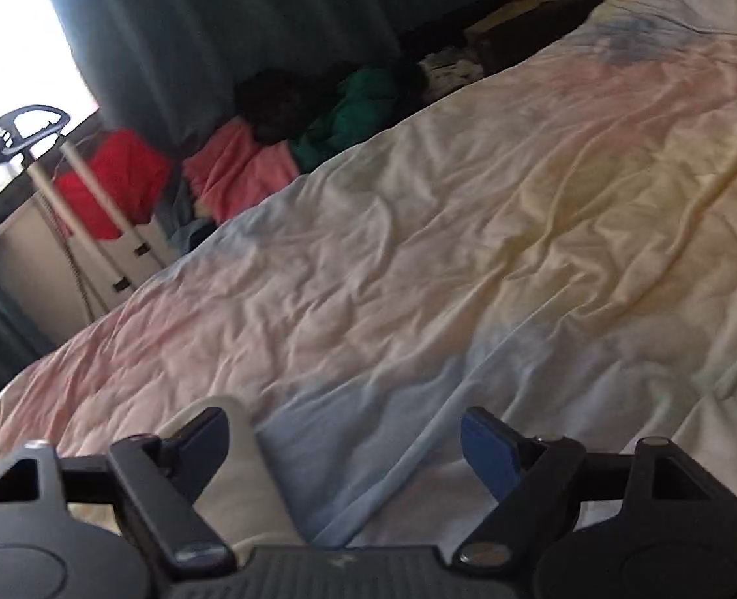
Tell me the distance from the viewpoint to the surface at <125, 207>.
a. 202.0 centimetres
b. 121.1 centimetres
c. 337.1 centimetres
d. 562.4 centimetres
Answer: b
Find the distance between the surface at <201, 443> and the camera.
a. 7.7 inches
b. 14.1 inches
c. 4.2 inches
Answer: c
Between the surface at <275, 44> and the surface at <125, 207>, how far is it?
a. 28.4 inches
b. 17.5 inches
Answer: a
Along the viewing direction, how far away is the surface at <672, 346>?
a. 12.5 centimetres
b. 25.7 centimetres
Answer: b
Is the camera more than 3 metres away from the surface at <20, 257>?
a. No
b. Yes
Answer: a
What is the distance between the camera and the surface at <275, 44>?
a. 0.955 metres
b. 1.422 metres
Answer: b
